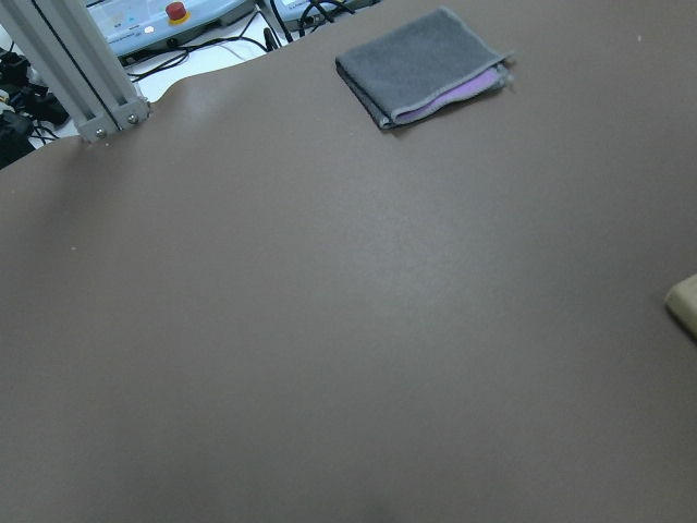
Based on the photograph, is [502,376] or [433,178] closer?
[502,376]

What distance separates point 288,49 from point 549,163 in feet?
1.00

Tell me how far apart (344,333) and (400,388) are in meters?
0.05

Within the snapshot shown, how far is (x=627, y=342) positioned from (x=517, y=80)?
0.25 meters

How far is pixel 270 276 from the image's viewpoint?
1.190 feet

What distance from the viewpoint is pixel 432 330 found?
12.40 inches

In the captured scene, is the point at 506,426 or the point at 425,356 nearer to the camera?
the point at 506,426

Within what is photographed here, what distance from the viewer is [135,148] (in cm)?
47.9

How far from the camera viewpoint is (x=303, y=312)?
0.34m

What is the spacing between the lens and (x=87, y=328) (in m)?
0.37

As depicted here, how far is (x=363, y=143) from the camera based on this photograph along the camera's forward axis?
427 mm

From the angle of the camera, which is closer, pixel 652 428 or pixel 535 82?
pixel 652 428

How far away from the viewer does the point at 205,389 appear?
12.61 inches

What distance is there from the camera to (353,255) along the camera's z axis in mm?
360

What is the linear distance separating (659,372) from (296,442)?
0.21m

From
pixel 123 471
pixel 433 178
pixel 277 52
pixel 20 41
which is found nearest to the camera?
pixel 123 471

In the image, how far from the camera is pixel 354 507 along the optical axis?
265 millimetres

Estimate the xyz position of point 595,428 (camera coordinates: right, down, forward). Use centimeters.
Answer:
(12.9, 8.9, 26.5)

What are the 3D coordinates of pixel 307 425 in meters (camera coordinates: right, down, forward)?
(-0.025, 0.097, 0.295)

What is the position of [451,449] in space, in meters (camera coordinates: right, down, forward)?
(0.055, 0.103, 0.273)

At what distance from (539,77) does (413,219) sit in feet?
0.61

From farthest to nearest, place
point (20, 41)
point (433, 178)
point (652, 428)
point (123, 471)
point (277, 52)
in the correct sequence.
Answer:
point (277, 52) → point (20, 41) → point (433, 178) → point (123, 471) → point (652, 428)

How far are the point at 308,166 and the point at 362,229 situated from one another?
0.283ft
